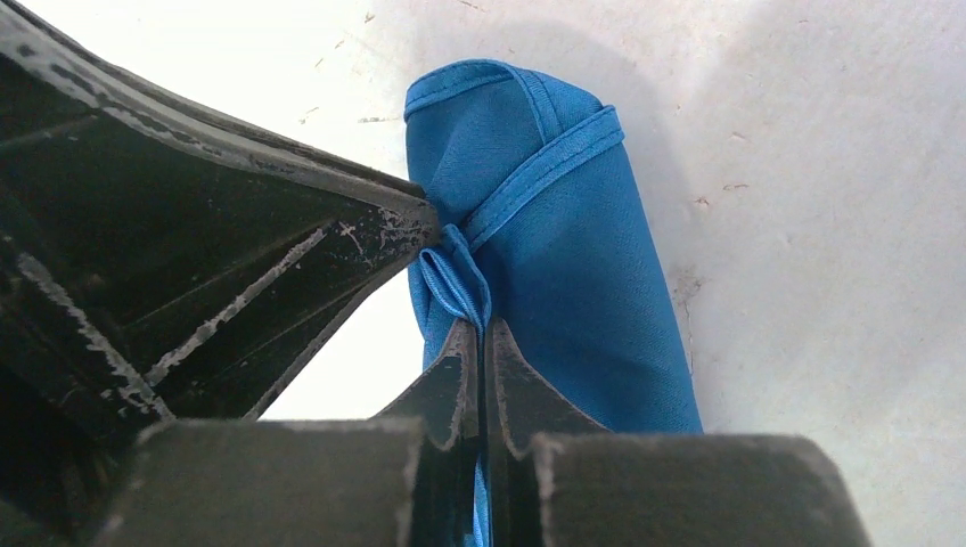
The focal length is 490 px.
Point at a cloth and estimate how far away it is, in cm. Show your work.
Location: (541, 261)
Endpoints: (410, 284), (648, 232)
Size in the image = √((648 − 410)² + (284 − 232)²) = 244 px
Actual size ≈ 6.8 cm
Distance = focal length × actual size ÷ size in the image = 490 × 6.8 ÷ 244 = 13.7 cm
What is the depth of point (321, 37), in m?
0.19
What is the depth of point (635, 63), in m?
0.14
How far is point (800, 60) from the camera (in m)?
0.13
